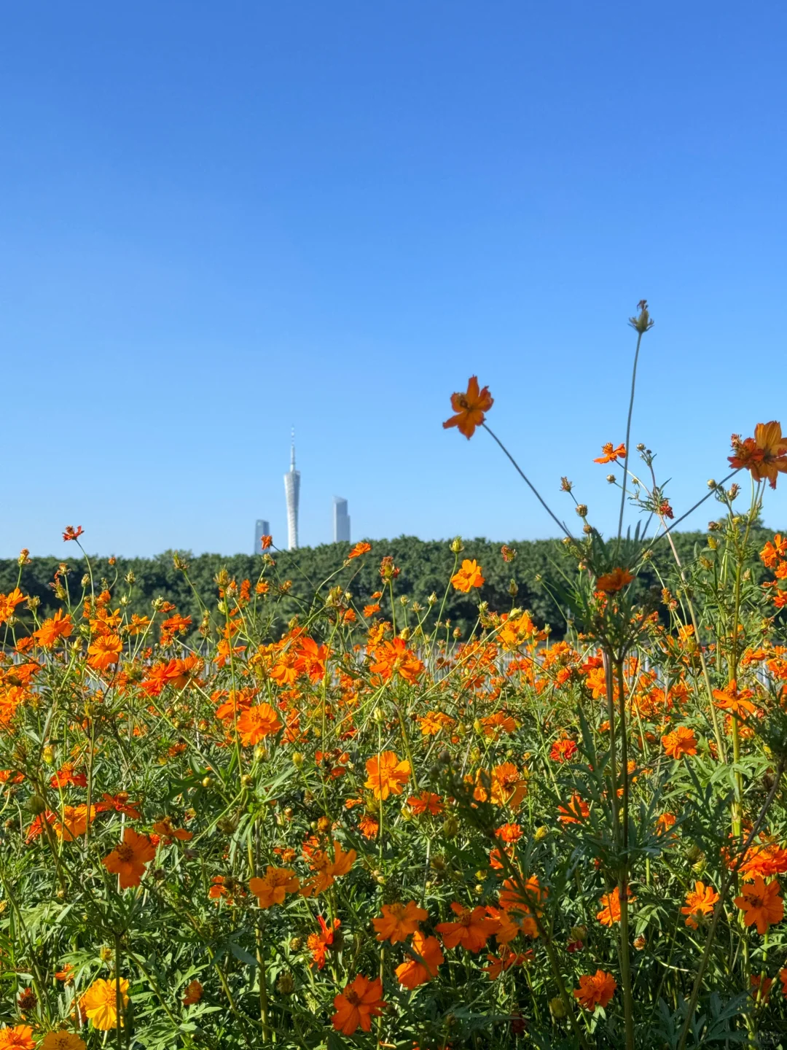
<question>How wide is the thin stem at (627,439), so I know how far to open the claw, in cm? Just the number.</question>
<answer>0.2</answer>
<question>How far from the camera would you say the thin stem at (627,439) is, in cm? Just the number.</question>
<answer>100.4</answer>
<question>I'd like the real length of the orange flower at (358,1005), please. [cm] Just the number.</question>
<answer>5.8</answer>
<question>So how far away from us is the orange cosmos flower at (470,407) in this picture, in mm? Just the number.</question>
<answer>1038</answer>
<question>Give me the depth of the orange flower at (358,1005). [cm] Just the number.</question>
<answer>101.6</answer>
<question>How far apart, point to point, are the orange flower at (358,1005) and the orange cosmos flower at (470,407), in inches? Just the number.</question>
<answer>20.6</answer>
